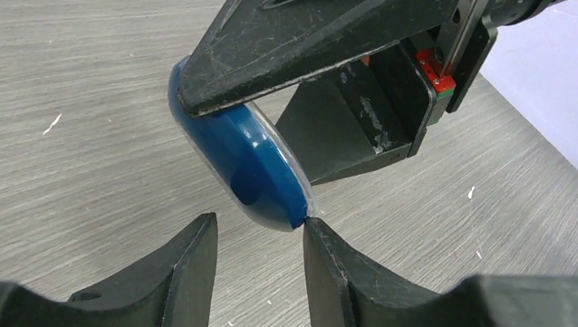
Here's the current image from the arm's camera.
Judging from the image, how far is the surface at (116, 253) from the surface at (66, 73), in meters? 0.172
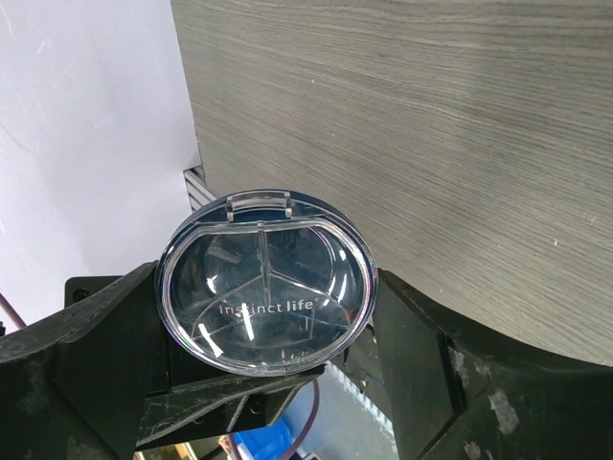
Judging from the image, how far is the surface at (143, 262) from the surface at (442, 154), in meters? 0.605
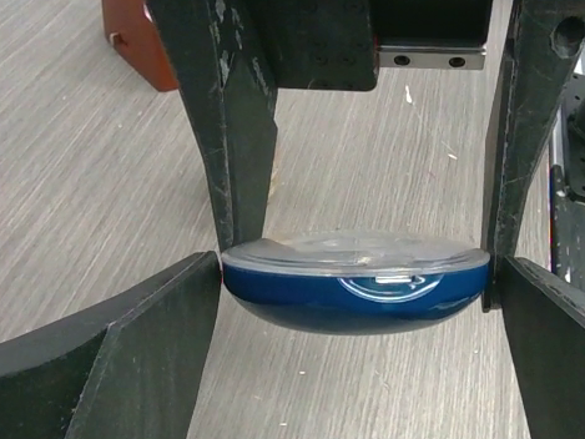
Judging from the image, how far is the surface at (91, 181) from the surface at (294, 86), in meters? 0.277
